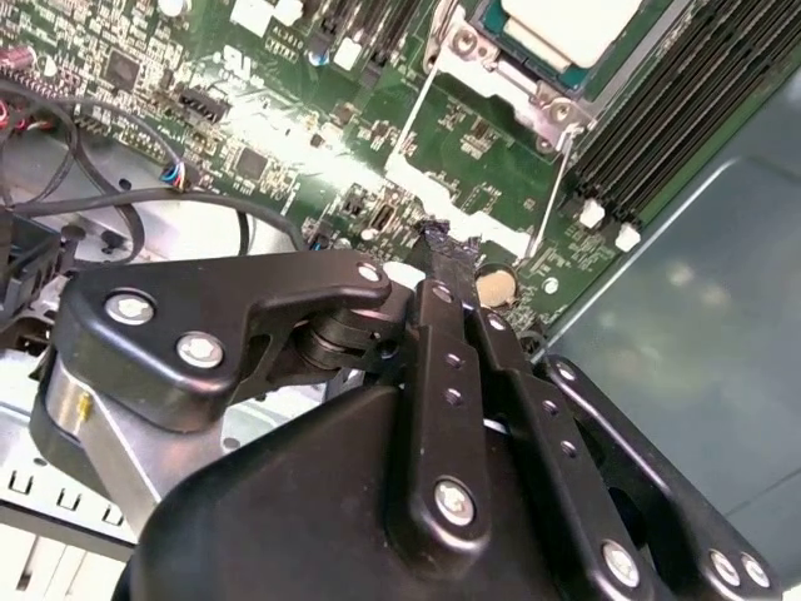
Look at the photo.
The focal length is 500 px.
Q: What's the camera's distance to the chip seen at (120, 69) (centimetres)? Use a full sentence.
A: Along the camera's viewing axis, the chip seen at (120, 69) is 19.2 centimetres out.
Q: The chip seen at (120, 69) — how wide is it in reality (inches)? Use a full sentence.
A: The chip seen at (120, 69) has a width of 0.5 inches.
